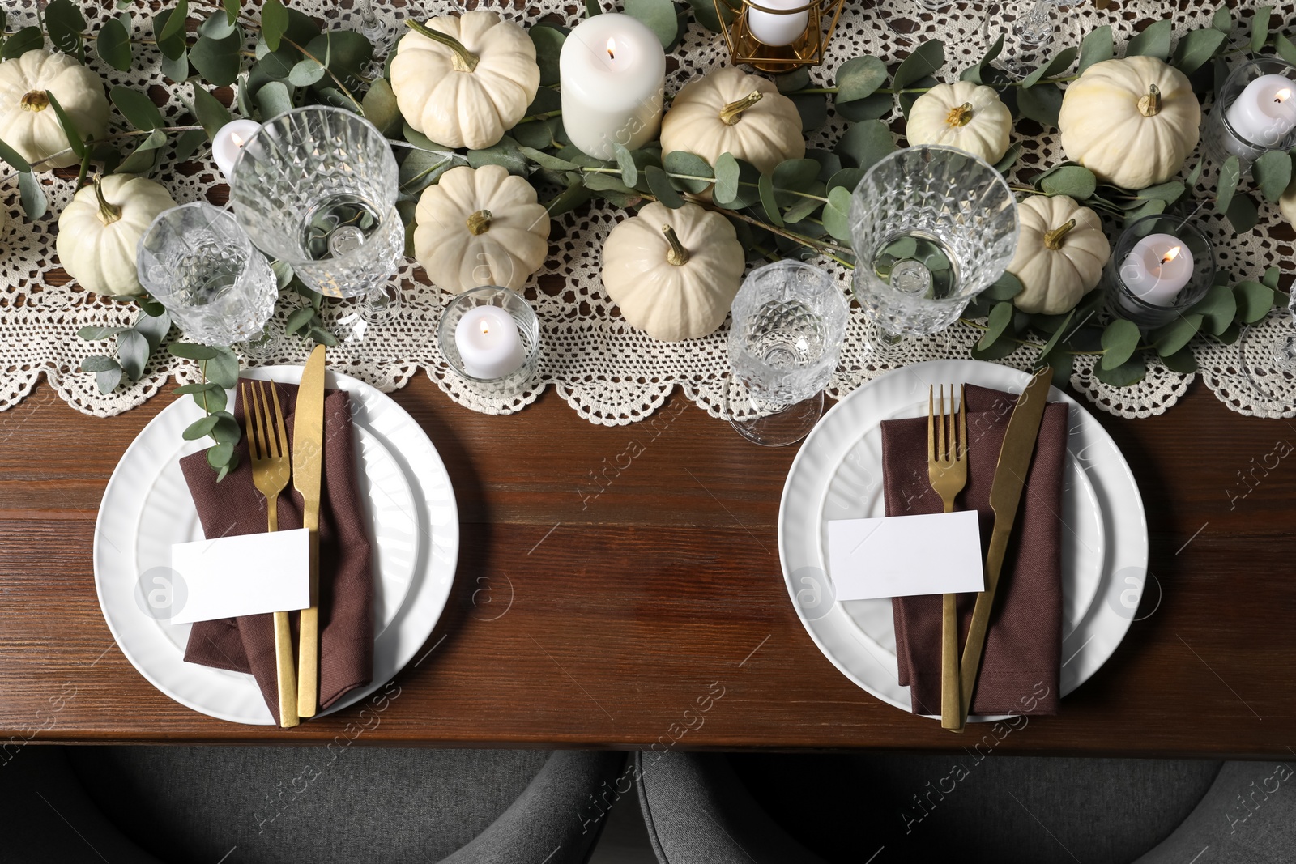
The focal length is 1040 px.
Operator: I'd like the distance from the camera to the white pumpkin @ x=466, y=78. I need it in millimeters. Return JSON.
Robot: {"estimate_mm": 724}
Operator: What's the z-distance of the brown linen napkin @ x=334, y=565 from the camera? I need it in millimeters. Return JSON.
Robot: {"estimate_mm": 709}
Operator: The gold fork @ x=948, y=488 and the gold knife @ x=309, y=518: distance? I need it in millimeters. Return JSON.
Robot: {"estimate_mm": 437}
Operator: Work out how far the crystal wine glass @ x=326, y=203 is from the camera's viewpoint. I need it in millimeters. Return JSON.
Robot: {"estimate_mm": 750}
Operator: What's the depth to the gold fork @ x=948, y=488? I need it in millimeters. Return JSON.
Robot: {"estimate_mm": 716}
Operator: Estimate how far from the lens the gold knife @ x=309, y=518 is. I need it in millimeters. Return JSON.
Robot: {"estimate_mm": 707}
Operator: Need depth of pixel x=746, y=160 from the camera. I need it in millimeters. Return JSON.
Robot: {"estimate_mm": 731}
